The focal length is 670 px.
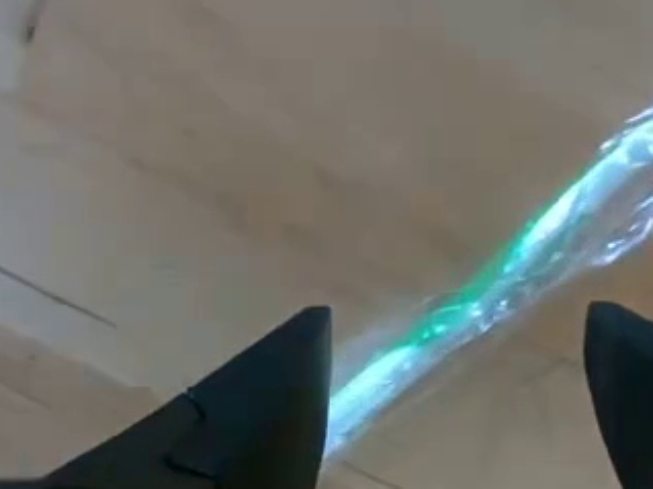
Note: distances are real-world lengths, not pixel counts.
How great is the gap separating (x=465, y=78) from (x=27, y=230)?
0.095 m

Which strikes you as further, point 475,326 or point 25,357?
point 25,357

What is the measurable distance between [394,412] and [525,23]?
81 millimetres

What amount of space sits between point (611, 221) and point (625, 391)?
0.138 feet

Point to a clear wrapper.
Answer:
[578,242]

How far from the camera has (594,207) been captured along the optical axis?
121mm

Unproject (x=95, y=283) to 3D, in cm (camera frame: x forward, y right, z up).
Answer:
(14.5, -4.7, -0.8)

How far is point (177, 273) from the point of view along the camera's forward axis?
0.141 m

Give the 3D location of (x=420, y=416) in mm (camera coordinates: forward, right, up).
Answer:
(137, 20, -35)

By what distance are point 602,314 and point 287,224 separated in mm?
63

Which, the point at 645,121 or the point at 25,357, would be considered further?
the point at 25,357

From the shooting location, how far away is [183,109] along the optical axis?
5.26 inches

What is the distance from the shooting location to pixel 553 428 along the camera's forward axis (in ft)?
0.433

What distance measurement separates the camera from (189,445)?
0.213ft

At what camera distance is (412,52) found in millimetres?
122

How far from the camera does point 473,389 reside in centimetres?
13.4

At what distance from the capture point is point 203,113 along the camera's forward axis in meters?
0.133
